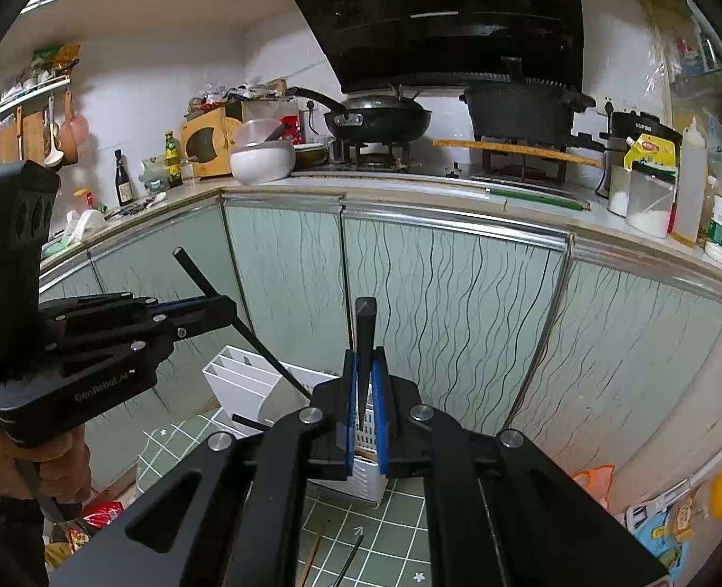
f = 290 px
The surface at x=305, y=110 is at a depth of 1123 millimeters.
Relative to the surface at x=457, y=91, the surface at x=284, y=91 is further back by 297 millimeters.
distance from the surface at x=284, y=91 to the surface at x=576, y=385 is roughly 1531 millimeters
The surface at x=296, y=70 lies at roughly 1046 millimeters from the camera.
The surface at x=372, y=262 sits 612 millimeters from the camera.
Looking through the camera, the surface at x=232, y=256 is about 895 millimeters away.
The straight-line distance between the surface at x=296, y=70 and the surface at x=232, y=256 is 942 millimeters.
